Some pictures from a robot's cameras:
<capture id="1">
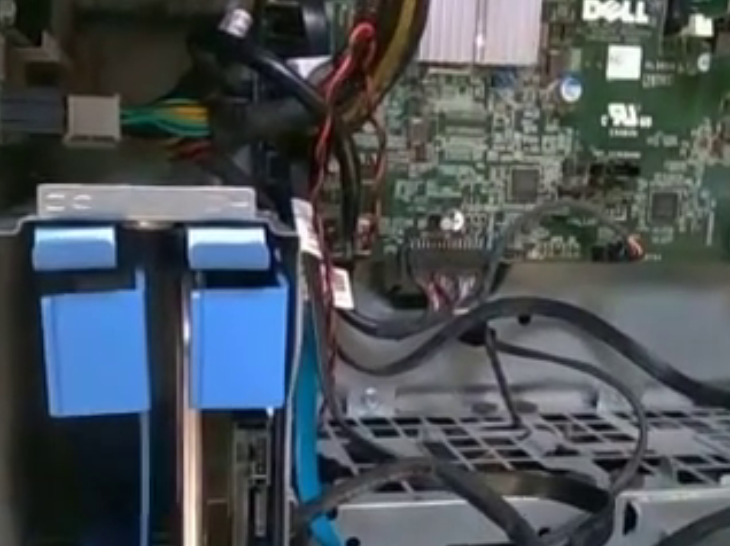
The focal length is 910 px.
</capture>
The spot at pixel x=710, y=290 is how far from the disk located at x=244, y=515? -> 0.26 metres
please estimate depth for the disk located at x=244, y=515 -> 0.20 metres
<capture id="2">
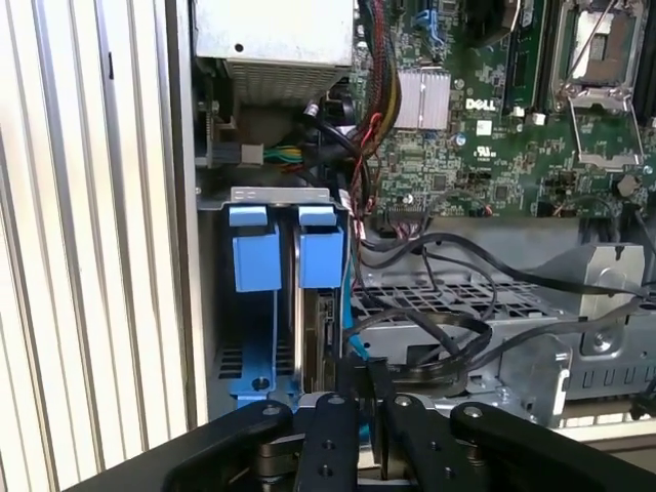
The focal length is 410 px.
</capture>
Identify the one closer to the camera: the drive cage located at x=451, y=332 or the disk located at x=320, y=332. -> the disk
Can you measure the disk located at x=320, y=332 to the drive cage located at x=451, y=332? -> 0.11 metres
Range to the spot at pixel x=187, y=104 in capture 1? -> 0.26 metres
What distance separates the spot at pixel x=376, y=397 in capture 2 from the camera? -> 0.12 metres
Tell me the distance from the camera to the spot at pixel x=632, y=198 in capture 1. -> 0.36 metres
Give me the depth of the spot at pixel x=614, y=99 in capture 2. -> 0.34 metres
